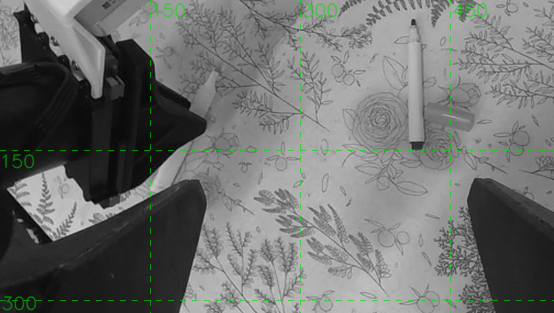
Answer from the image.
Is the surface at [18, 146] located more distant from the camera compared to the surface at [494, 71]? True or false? False.
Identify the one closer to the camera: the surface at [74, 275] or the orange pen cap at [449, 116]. surface at [74, 275]
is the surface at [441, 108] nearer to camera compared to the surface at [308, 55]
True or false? True.
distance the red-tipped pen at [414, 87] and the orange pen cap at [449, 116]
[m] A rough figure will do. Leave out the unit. 0.03
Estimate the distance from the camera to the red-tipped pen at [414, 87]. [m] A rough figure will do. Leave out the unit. 0.30
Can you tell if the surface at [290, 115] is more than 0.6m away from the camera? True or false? False.
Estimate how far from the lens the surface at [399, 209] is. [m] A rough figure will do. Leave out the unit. 0.31
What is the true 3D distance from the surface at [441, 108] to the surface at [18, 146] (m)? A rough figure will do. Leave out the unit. 0.23
